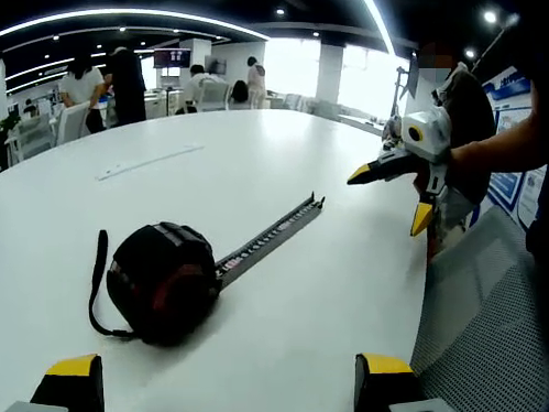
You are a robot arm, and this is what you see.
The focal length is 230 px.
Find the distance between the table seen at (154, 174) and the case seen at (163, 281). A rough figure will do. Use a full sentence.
The estimated distance from the case seen at (163, 281) to the table seen at (154, 174) is 14in.
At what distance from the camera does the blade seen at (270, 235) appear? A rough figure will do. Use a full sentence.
The z-distance from the camera to the blade seen at (270, 235) is 12in.
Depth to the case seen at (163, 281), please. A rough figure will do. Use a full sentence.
From the look of it, the case seen at (163, 281) is 5in from the camera.
